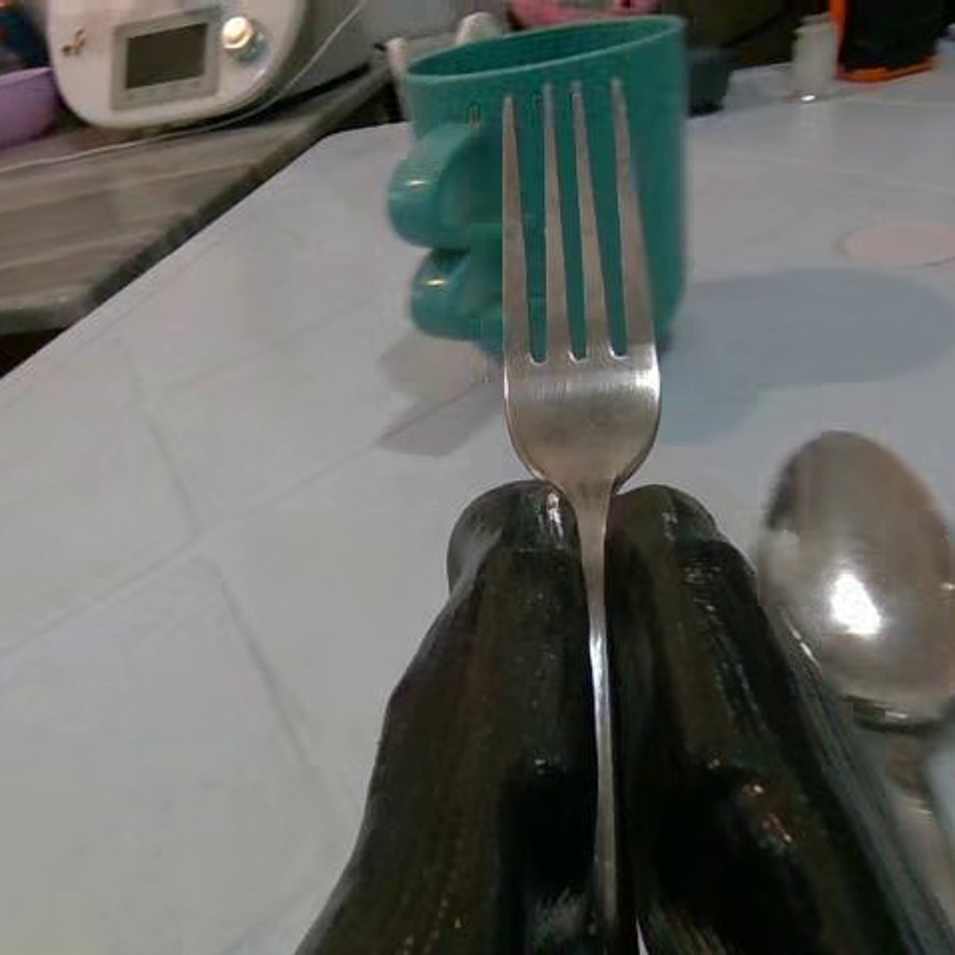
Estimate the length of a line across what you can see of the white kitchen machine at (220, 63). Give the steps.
Real span ≈ 31.0 cm
Opposite edges: (54, 63), (363, 63)
Apparent span = 363 - 54 = 309 px
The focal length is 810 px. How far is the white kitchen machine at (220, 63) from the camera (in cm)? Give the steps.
Distance from the camera = focal length × real span / apparent span = 810 × 31.0 / 309 = 81.3 cm
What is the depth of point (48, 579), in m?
0.219
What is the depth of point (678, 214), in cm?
24.0
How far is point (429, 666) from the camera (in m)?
0.068
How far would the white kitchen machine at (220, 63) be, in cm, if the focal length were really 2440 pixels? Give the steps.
Distance from the camera = focal length × real span / apparent span = 2440 × 31.0 / 309 = 244.8 cm
